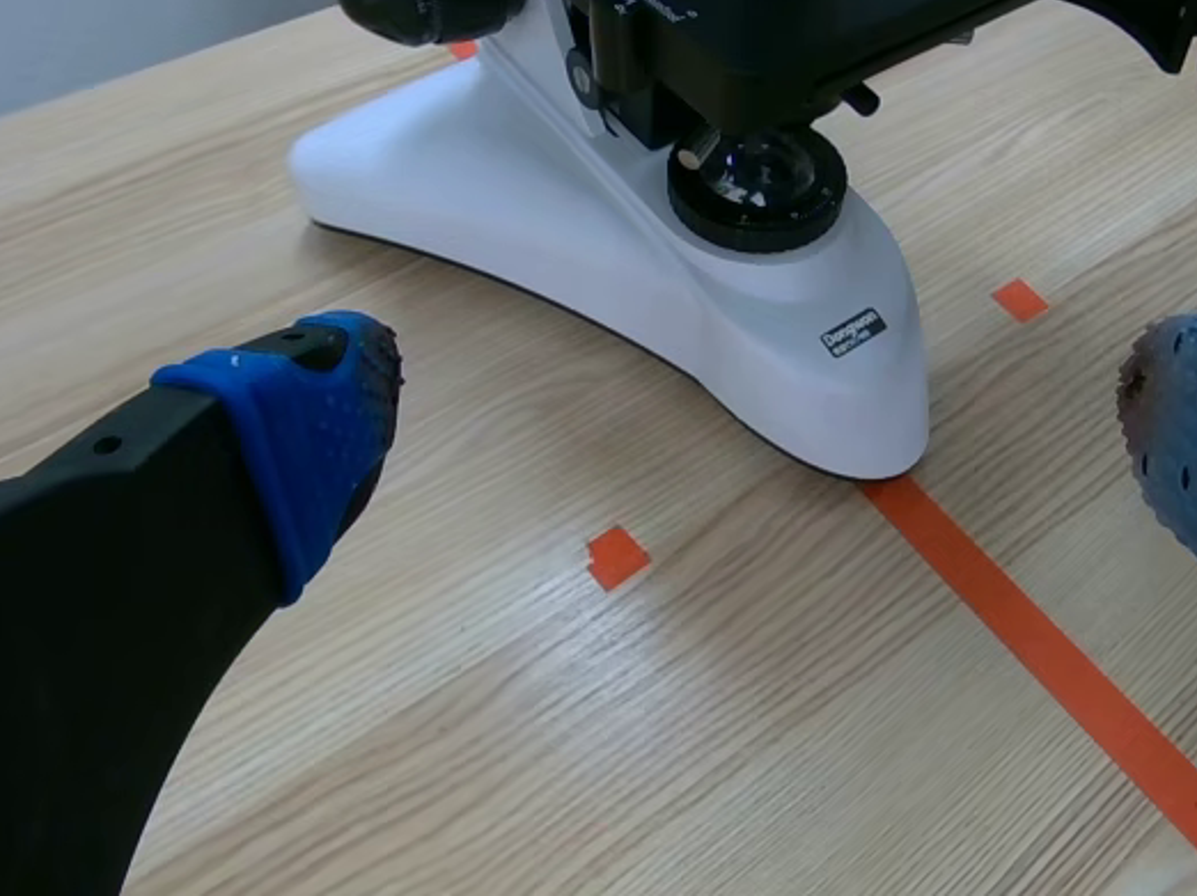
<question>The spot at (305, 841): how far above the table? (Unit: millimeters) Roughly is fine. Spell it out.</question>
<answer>Zero millimetres</answer>
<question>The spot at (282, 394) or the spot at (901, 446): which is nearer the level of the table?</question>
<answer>The spot at (901, 446)</answer>
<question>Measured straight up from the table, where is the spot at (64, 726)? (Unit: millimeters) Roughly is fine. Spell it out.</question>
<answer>Two hundred twenty-eight millimetres</answer>
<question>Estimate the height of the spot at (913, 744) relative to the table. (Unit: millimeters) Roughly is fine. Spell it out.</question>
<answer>Zero millimetres</answer>
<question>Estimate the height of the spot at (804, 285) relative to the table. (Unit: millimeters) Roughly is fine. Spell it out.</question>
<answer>Sixty-six millimetres</answer>
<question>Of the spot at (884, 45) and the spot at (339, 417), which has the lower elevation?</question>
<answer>The spot at (884, 45)</answer>
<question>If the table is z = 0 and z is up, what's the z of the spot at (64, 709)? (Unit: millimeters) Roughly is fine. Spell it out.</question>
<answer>Two hundred twenty-nine millimetres</answer>
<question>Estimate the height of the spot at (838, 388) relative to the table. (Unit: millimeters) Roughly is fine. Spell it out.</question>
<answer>Forty-nine millimetres</answer>
